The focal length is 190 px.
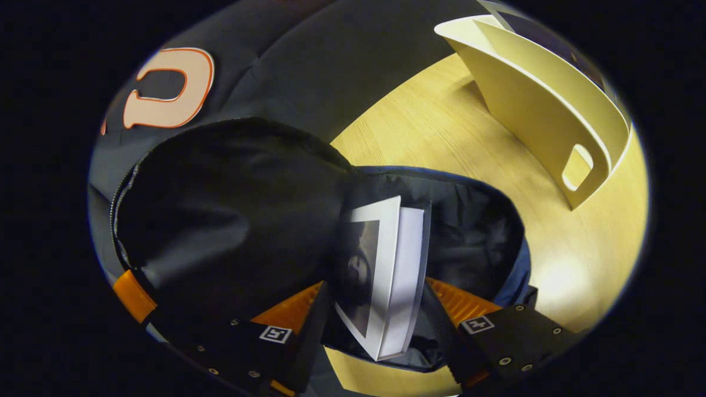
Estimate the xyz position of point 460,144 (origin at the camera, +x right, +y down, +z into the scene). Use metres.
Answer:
(0.170, -0.099, 0.260)

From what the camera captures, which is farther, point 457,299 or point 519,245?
point 519,245

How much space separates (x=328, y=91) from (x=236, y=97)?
216mm

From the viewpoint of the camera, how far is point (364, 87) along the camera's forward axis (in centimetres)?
40.7

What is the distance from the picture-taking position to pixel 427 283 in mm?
124

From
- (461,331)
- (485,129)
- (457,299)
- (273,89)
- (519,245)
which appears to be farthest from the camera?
(273,89)

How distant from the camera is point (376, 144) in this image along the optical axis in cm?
39.4

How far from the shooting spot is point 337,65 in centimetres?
34.1

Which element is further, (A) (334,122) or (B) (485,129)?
(A) (334,122)

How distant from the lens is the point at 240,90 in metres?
0.29

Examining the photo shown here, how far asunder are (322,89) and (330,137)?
142mm

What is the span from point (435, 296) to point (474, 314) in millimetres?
36

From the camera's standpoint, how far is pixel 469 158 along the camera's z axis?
24.6cm

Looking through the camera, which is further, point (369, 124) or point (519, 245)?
point (369, 124)

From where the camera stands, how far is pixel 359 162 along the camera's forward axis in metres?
0.41

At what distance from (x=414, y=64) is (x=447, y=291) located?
527 mm

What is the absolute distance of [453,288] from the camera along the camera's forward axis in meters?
0.11

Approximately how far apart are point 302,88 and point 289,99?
42mm

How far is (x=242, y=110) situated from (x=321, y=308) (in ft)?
1.41

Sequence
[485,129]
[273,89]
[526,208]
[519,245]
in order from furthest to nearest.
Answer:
[273,89] → [485,129] → [526,208] → [519,245]

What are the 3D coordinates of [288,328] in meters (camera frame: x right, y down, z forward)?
(-0.034, 0.074, 0.071)

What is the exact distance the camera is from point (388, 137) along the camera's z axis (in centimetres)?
37.3

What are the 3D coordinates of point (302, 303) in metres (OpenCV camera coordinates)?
(-0.035, 0.079, 0.107)
